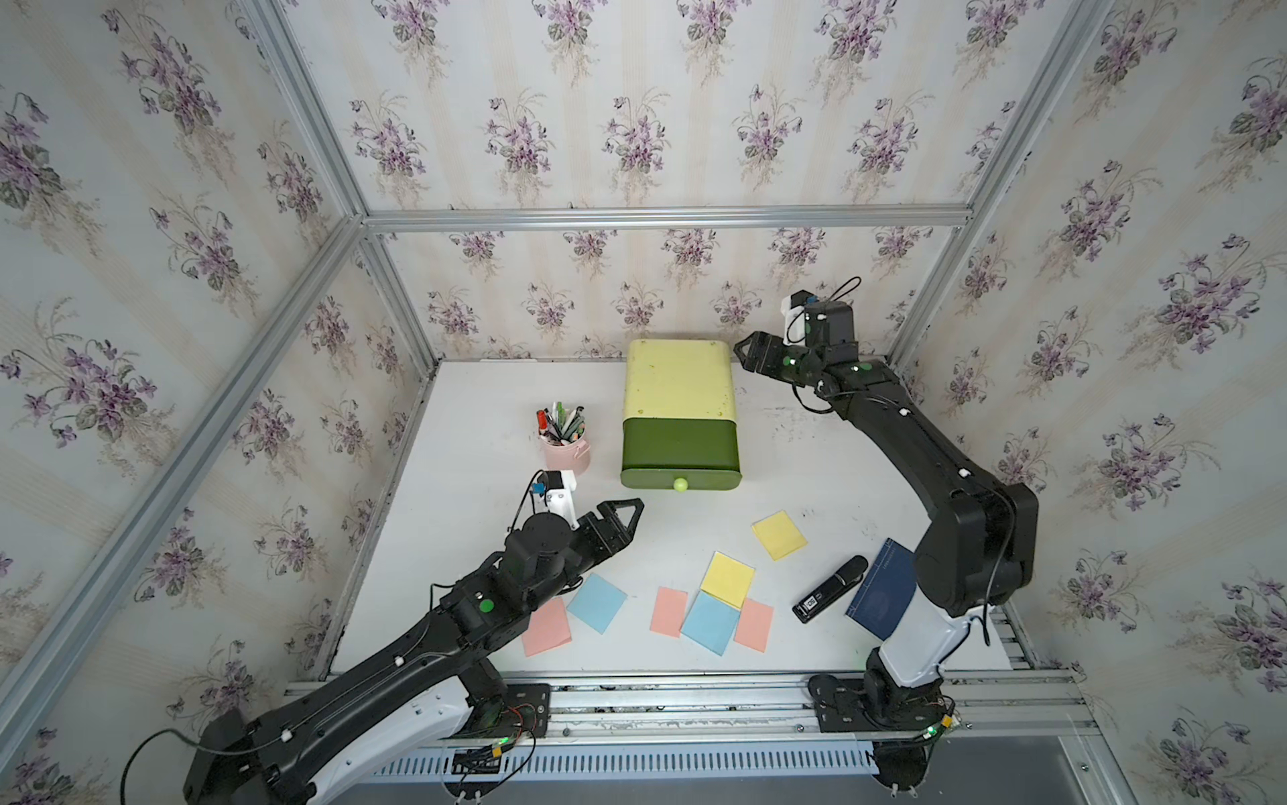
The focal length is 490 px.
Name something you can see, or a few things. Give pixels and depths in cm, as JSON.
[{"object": "dark blue notebook", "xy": [883, 595], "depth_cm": 85.5}, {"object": "pens in cup", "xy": [556, 424], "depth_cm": 98.4}]
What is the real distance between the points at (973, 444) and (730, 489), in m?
0.585
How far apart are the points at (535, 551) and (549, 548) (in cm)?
1.6
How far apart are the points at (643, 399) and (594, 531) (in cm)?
29.4
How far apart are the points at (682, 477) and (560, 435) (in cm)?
30.2
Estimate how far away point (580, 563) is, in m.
0.636
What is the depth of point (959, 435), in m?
1.061
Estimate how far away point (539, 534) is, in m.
0.555
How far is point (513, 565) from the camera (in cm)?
54.9
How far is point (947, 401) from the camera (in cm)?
110.0
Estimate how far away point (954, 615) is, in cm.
50.8
